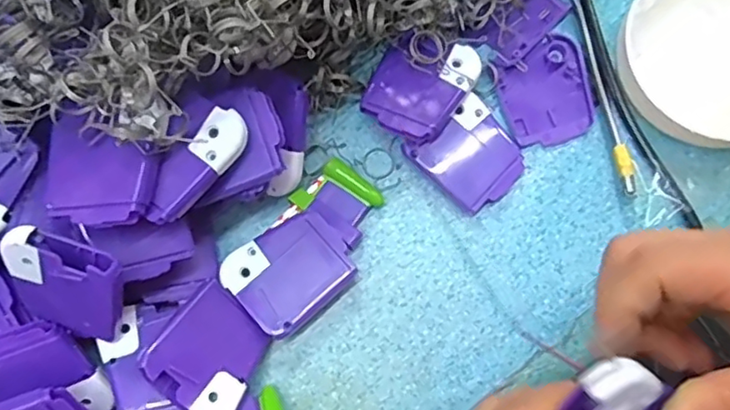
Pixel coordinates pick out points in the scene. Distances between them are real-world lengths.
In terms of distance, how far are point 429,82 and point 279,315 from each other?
0.149m

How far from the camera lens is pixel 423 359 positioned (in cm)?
32.6

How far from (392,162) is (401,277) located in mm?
67

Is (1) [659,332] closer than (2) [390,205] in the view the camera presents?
Yes

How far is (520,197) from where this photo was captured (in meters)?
0.342

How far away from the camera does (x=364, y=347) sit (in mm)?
328

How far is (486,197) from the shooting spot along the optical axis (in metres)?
0.334

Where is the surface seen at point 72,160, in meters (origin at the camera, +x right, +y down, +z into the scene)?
(-0.132, -0.020, 0.272)

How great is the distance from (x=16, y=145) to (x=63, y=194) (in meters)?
0.035

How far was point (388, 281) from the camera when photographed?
0.335 meters

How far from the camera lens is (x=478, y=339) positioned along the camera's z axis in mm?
327

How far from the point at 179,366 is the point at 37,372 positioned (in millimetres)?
71

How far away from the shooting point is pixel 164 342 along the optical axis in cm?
29.0

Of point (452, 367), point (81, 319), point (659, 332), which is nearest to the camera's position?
point (659, 332)

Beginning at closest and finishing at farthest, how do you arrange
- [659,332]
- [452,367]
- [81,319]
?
1. [659,332]
2. [81,319]
3. [452,367]

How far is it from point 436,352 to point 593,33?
0.202 m

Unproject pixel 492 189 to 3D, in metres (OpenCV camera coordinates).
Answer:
(0.071, -0.009, 0.335)

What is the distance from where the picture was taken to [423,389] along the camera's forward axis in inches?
12.70

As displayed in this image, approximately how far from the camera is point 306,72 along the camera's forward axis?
1.079ft

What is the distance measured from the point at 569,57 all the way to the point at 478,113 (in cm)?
6.5

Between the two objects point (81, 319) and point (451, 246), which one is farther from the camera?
point (451, 246)

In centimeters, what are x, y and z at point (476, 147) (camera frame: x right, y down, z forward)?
(6.2, -3.2, 33.6)

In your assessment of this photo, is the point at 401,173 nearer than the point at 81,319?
No
